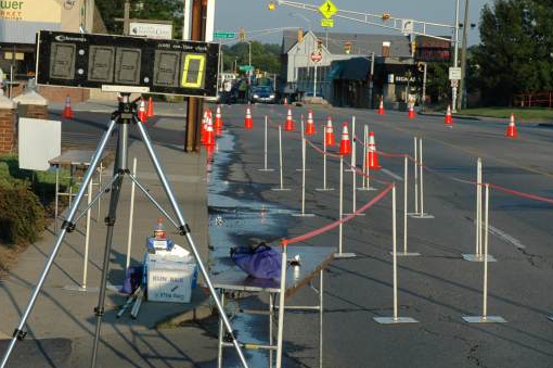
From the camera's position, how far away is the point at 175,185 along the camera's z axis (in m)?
19.4

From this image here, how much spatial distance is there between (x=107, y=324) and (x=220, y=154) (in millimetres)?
18874

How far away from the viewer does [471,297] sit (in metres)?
10.6

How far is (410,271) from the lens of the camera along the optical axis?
39.3ft

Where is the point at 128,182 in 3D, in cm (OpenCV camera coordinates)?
(-243, -2, 1867)

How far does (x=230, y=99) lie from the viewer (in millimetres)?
78778

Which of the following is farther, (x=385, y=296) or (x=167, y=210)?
(x=167, y=210)

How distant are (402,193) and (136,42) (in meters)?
13.5

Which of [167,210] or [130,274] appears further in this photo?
[167,210]

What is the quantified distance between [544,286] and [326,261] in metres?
4.22

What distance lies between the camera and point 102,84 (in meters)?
6.67

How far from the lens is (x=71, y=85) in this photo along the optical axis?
667 cm

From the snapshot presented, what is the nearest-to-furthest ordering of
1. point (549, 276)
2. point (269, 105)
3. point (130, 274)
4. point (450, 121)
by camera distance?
point (130, 274), point (549, 276), point (450, 121), point (269, 105)

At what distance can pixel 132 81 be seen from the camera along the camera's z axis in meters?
6.67

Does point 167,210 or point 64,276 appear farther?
point 167,210

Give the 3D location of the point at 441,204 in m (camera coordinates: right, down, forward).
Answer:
(2.65, 0.33, 18.22)

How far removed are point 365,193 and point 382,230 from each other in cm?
450

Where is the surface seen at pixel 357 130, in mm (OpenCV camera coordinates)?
(2739, -1801, 38556)

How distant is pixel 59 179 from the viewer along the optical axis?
15147 mm

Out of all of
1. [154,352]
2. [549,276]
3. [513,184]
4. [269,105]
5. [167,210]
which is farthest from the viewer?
[269,105]

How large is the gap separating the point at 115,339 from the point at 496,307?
11.6ft

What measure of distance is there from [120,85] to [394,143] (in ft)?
85.8

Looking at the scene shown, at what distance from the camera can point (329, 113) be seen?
56043 millimetres
